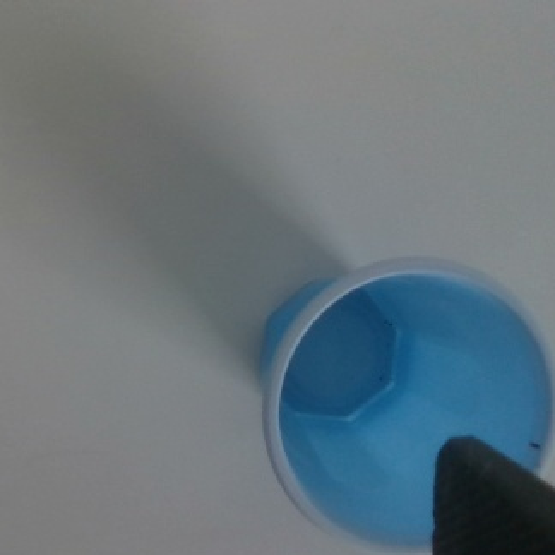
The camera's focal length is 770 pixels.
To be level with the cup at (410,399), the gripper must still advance 11 cm.
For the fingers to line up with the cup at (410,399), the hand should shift 7 cm to the right.
